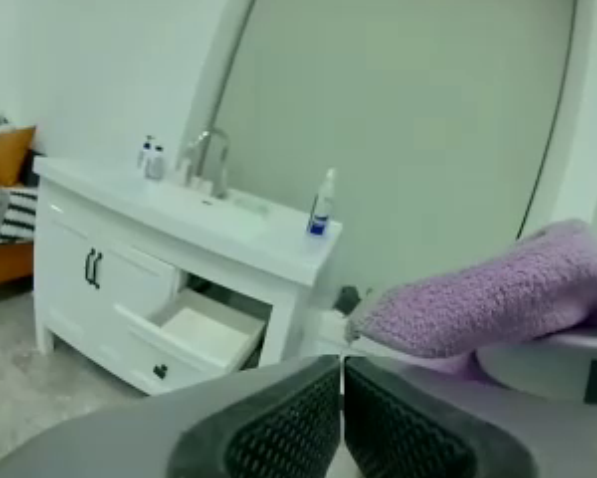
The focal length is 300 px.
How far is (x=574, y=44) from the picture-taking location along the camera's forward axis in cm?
88.2

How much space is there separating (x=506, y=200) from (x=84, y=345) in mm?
1795

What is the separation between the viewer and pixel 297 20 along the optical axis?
1196 mm

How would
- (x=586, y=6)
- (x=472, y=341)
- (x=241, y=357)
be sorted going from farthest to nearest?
(x=586, y=6) > (x=241, y=357) > (x=472, y=341)

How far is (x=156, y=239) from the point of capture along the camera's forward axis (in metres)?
0.800

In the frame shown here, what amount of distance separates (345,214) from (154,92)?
1.036 meters

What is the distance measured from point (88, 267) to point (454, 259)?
1.415 metres

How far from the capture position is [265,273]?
73.7 cm

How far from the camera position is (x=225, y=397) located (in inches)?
3.05

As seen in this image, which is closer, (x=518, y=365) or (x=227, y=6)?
(x=518, y=365)

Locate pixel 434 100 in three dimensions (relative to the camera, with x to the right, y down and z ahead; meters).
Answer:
(0.582, -0.598, 1.129)

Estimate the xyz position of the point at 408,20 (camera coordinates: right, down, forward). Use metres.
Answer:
(0.472, -0.973, 1.078)

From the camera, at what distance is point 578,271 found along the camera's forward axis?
0.232 ft

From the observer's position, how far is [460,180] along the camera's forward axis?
1173 mm

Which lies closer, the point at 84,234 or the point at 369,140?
the point at 84,234

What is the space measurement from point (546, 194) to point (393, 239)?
71.6 cm

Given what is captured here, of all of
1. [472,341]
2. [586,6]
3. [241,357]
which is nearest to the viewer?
[472,341]

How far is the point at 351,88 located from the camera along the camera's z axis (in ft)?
3.944

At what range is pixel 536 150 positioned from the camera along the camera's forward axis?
106.5 centimetres

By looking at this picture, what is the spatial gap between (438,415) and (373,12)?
4.974ft

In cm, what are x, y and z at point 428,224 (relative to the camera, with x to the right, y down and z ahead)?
(57.2, -6.0, 124.3)

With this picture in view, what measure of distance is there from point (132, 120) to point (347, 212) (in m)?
1.092

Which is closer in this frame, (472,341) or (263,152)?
(472,341)
